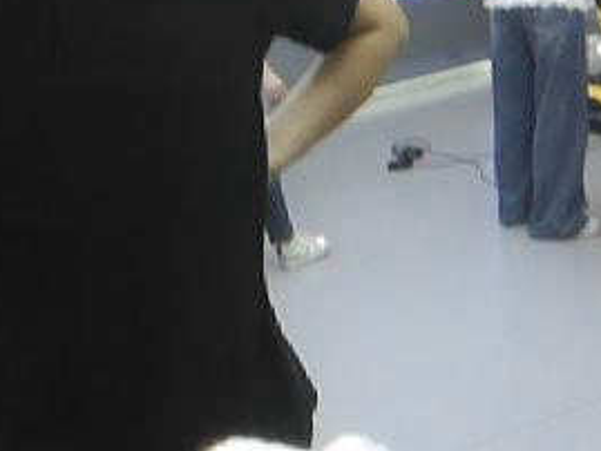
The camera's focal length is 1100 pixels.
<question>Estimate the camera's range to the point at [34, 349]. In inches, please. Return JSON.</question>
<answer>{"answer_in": 44}</answer>
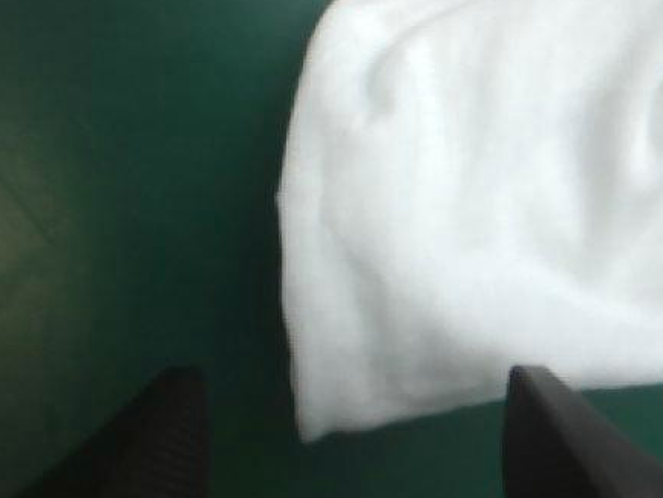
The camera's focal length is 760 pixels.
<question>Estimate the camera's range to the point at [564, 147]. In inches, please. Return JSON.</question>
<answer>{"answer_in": 6}</answer>
